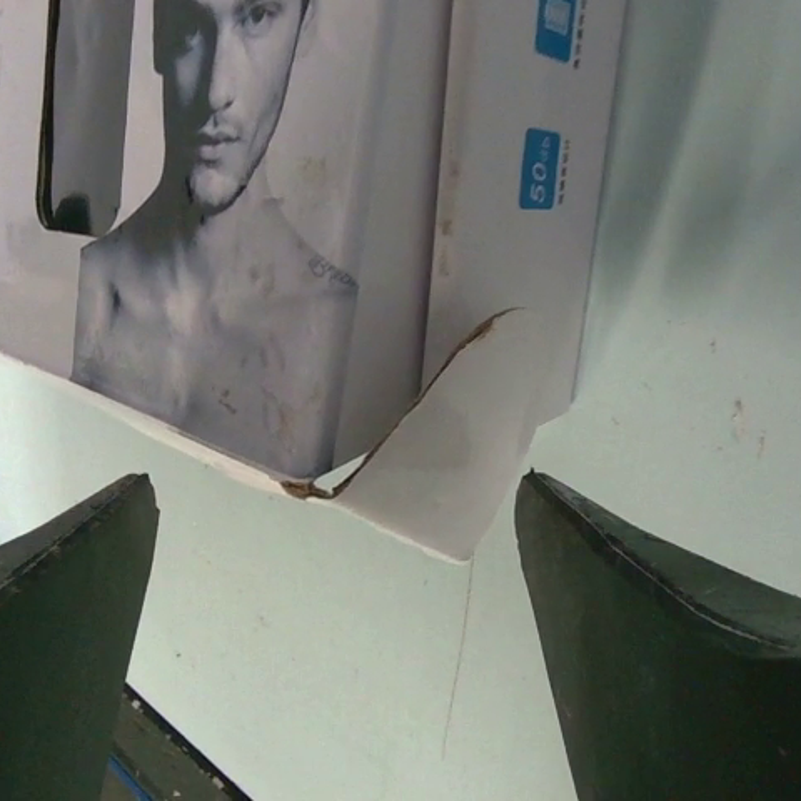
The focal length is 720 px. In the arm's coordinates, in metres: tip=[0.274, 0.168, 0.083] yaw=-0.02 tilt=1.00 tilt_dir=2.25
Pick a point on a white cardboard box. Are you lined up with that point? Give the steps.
White cardboard box: at (182, 192)
Spot straight below the gripper: (517, 432)
Gap right in the image ≈ -0.028 m
Gap up in the image ≈ 0.060 m
Image right, in the arm's axes = (cos(yaw), sin(yaw)) = (cos(-0.02), sin(-0.02)) = (1.000, -0.020)
Image up, in the arm's axes = (-sin(yaw), cos(yaw)) = (0.020, 1.000)
Move = gap right × image right + gap up × image up = -0.028 × (1.000, -0.020) + 0.060 × (0.020, 1.000) = (-0.027, 0.061) m
Goal = tip + move = (0.274, 0.168) + (-0.027, 0.061) = (0.247, 0.229) m
Length of the move = √((-0.027)² + 0.061²) = 0.067 m
Lined up (within 0.02 m)? 0.067 ≥ 0.02, so no
